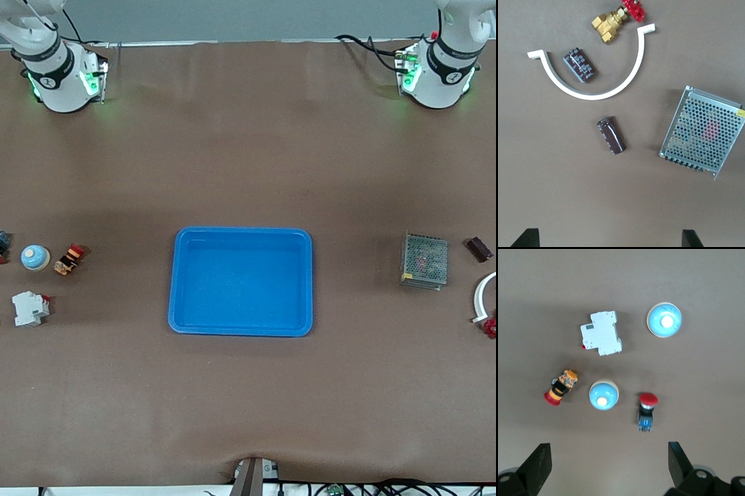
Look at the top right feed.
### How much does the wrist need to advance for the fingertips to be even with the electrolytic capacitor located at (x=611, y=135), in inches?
9.9in from the fingertips.

